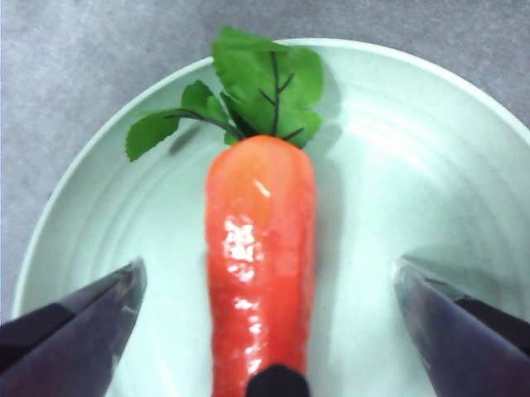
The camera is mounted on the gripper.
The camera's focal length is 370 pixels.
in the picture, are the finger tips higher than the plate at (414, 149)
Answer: no
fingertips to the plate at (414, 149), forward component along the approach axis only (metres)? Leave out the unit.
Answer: 0.026
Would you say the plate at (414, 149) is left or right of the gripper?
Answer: right
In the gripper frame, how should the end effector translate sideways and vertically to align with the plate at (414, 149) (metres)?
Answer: right: 0.055, then up: 0.038
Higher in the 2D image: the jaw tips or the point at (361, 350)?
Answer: the jaw tips
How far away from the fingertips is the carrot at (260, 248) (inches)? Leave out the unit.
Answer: 0.9
